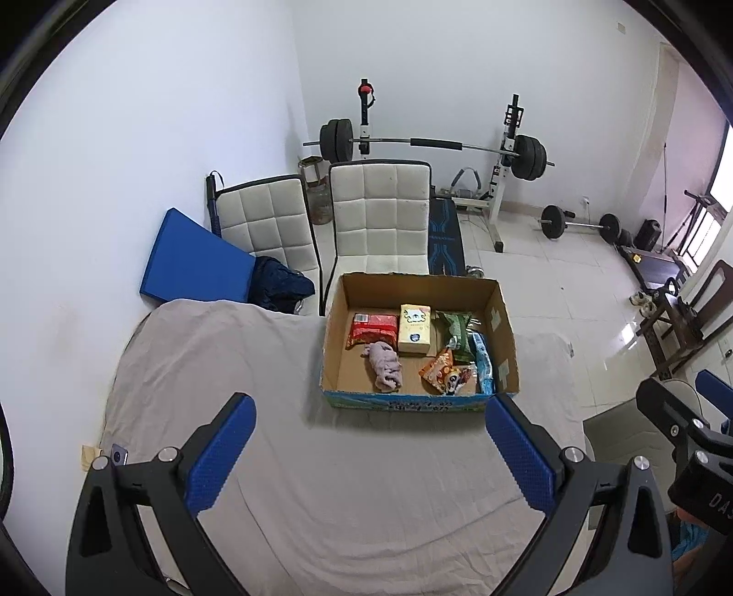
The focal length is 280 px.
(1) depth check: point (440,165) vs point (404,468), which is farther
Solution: Point (440,165)
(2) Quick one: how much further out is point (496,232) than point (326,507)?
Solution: 1.480 m
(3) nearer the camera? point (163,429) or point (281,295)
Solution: Point (163,429)
